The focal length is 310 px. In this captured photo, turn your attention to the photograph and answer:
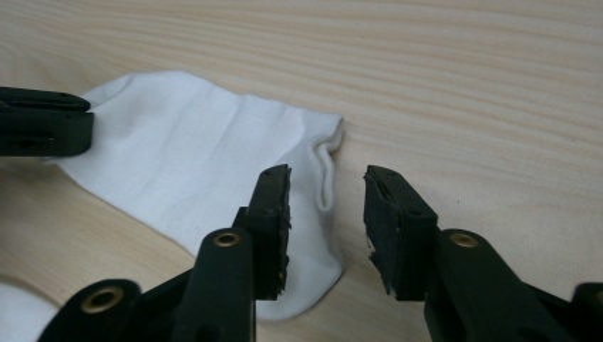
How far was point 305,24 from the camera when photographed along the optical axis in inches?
7.19

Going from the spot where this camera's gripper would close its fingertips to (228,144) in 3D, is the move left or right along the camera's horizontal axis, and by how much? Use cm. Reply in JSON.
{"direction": "left", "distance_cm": 4.4}

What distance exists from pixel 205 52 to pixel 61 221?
0.121 m

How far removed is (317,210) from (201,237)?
52 millimetres

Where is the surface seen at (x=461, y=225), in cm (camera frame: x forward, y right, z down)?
(12.2, 6.4, 2.2)

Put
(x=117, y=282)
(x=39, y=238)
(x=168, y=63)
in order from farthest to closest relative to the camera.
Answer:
1. (x=168, y=63)
2. (x=39, y=238)
3. (x=117, y=282)

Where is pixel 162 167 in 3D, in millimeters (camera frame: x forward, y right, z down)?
(157, -70, -2)

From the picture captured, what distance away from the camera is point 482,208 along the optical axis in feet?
0.405

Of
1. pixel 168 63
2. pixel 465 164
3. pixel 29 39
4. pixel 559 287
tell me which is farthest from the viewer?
pixel 29 39

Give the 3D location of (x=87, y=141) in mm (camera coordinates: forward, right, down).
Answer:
(161, -112, -15)

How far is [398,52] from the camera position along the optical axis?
0.163 metres

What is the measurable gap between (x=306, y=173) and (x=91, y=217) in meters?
0.112

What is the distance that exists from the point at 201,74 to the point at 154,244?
0.098m

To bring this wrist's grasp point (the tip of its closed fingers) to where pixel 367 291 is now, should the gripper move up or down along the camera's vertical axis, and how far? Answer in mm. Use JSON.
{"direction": "down", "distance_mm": 40}

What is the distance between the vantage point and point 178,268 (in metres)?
0.132

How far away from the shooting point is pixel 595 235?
4.44 inches

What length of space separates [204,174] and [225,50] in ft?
0.276

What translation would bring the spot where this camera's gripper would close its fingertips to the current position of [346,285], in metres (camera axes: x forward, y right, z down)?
(0.008, 0.009, 0.038)

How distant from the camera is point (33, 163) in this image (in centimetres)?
17.4

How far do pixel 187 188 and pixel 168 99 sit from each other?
0.056 m

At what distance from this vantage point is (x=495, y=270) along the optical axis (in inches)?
2.35

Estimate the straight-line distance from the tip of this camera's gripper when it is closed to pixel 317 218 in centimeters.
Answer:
1.4

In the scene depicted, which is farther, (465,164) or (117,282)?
(465,164)

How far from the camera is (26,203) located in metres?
0.163

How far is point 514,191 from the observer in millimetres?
124

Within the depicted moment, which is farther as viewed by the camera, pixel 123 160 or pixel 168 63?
pixel 168 63
